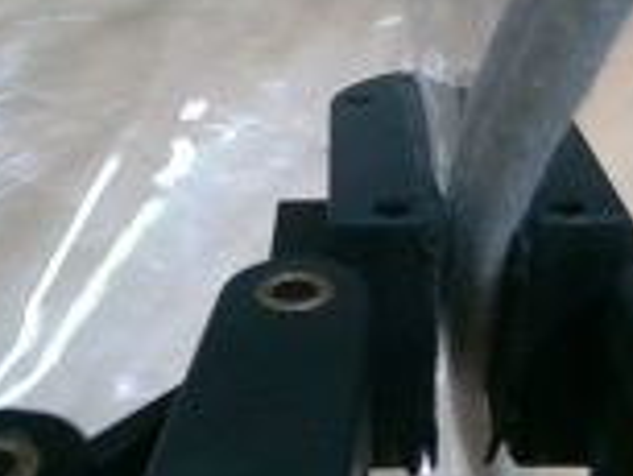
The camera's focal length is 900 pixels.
Prompt: Which has the lower depth value, the surface at [233, 134] or the surface at [399, 283]?
Response: The surface at [399, 283].

Prompt: The surface at [208, 35] is how far from the camera?
Response: 0.238 meters.

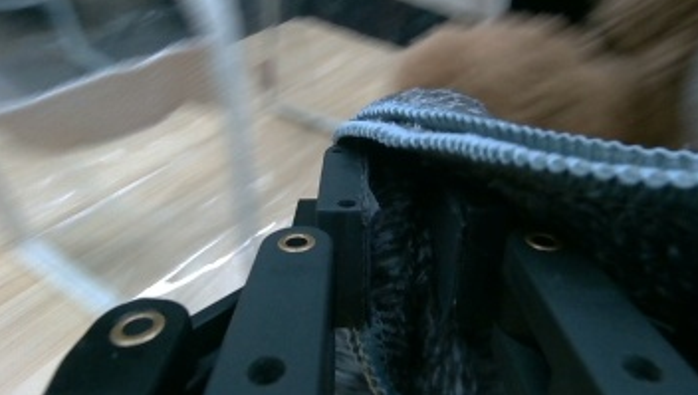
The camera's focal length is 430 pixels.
Prompt: Which has the lower depth value, the surface at [22, 137] or the surface at [300, 261]?
Response: The surface at [300, 261].

Prompt: The surface at [447, 318] is how far from the camera?
Response: 0.090 meters.

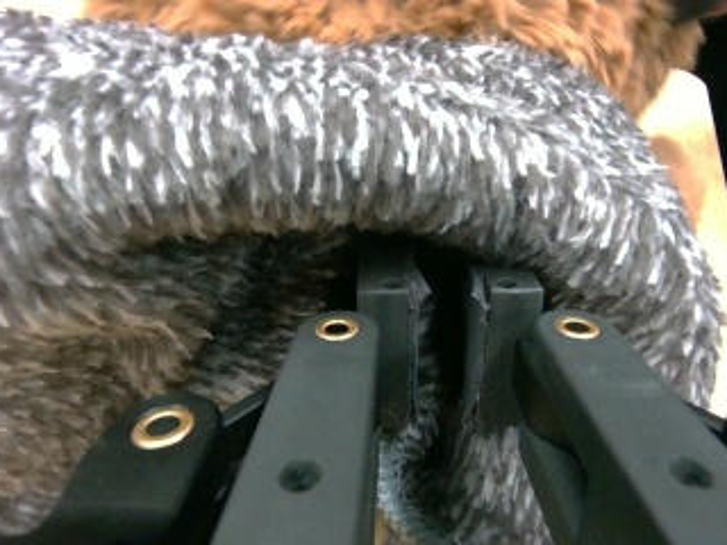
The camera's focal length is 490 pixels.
Prompt: Which has the lower depth value, the surface at [114, 189] or the surface at [491, 434]?
Response: The surface at [114, 189].

Prompt: The surface at [532, 387] is how far from the camera?
Response: 0.079 meters.

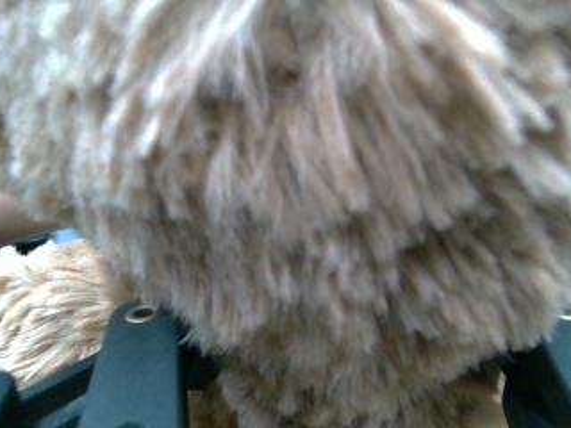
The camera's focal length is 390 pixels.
Prompt: Which has the lower depth value, the surface at [486, 252] or the surface at [238, 387]?
Response: The surface at [486, 252].

Prompt: The surface at [537, 357] is how far from the camera?
Response: 0.062 meters.

